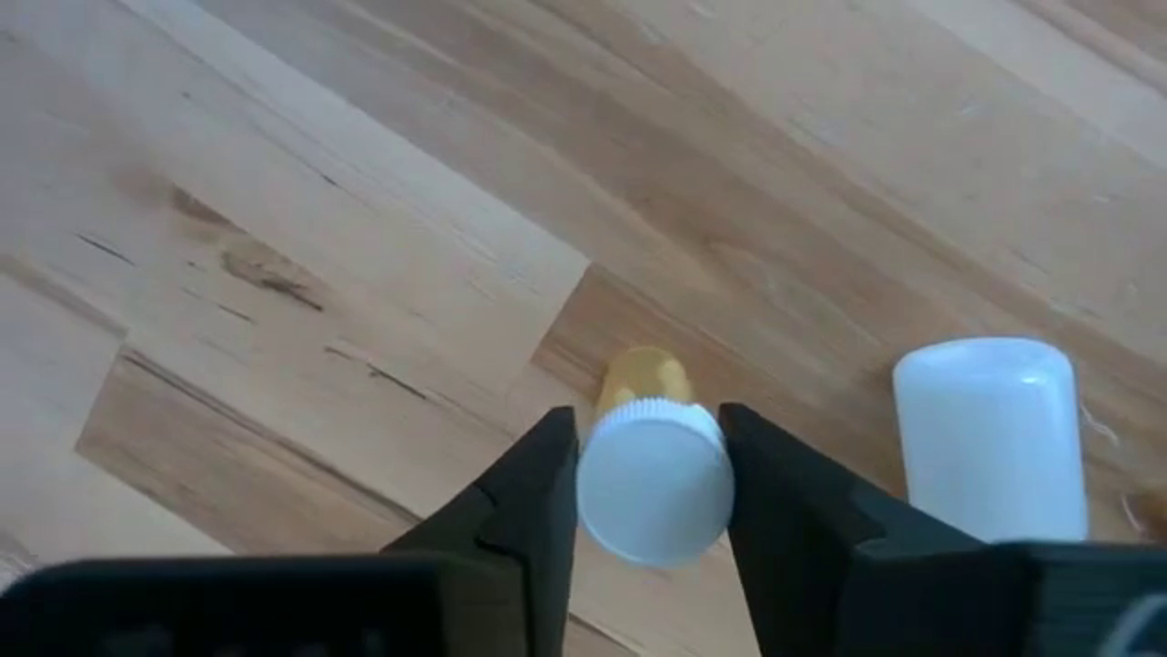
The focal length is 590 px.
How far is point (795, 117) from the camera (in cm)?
14.0
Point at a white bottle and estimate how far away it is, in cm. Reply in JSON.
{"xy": [985, 438], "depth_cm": 12.5}
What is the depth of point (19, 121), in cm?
15.9
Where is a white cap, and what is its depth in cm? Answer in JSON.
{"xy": [653, 479], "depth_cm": 9.1}
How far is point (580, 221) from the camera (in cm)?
14.9
